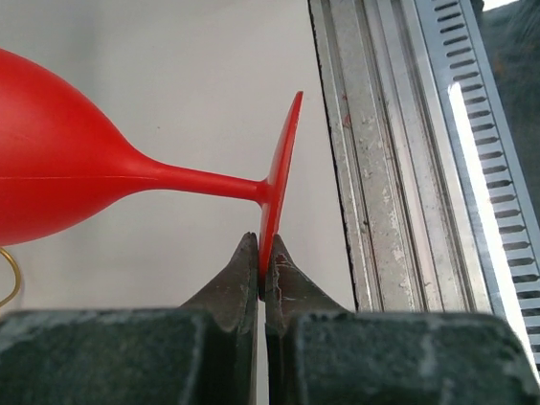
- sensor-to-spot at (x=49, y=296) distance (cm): 40
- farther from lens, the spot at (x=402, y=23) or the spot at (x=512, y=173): spot at (x=402, y=23)
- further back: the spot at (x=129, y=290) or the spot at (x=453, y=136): spot at (x=129, y=290)
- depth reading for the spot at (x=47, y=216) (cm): 12
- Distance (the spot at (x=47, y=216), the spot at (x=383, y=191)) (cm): 24
